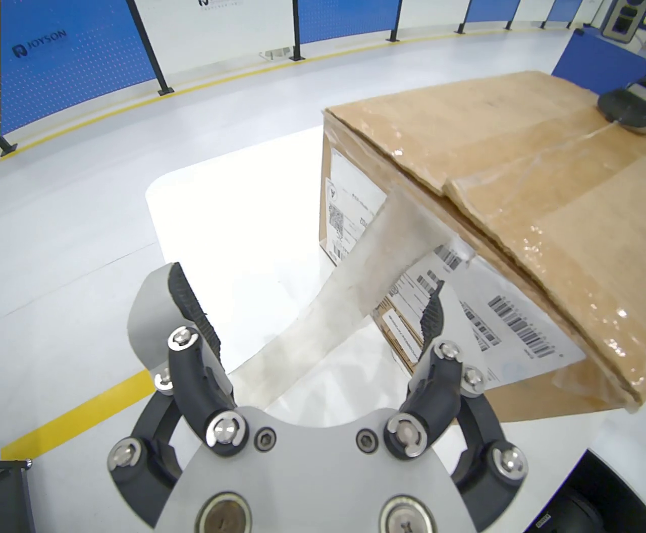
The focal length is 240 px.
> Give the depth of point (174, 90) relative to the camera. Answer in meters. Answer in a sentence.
The camera sees point (174, 90) at a depth of 2.180 m.
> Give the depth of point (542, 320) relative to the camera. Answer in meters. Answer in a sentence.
The camera sees point (542, 320) at a depth of 0.099 m.
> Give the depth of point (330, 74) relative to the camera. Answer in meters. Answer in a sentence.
The camera sees point (330, 74) at a depth of 2.307 m.
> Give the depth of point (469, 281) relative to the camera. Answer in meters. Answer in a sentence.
The camera sees point (469, 281) at a depth of 0.127 m.
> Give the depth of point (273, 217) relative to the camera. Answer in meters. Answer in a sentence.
The camera sees point (273, 217) at a depth of 0.343 m.
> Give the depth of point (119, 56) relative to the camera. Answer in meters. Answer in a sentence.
The camera sees point (119, 56) at a depth of 1.816 m.
